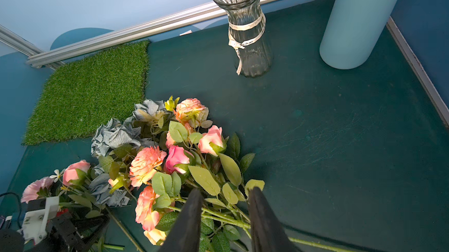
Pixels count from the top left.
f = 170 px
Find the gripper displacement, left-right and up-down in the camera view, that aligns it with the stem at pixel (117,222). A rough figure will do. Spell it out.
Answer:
two hundred forty-eight millimetres to the left, three hundred twenty-three millimetres down
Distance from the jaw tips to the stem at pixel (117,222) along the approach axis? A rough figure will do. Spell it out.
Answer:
one hundred eighty-one millimetres
